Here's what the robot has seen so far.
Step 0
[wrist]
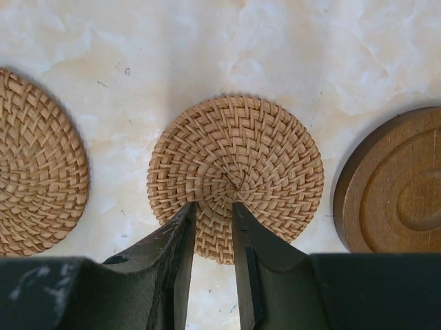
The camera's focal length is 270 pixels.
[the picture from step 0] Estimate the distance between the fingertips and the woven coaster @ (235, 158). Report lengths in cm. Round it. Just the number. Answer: 3
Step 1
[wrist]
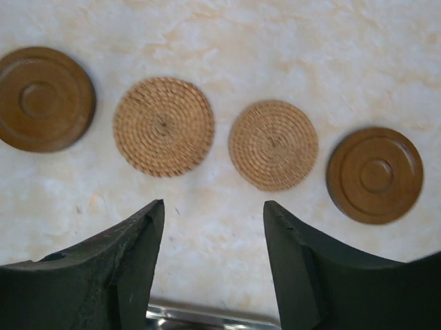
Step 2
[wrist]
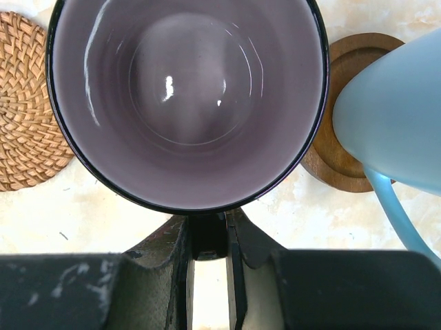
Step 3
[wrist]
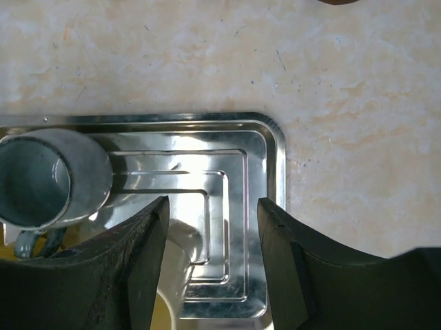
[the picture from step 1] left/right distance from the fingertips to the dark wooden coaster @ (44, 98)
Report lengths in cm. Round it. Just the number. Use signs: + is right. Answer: -18
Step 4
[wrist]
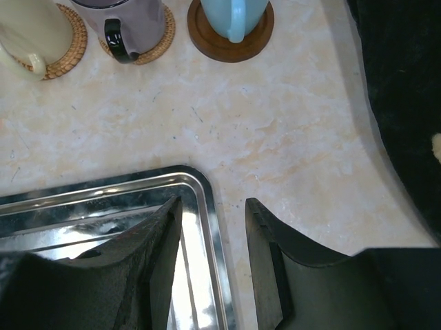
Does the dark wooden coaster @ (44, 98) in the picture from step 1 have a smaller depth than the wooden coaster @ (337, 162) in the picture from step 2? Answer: no
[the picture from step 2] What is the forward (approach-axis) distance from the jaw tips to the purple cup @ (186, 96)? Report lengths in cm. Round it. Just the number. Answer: 2
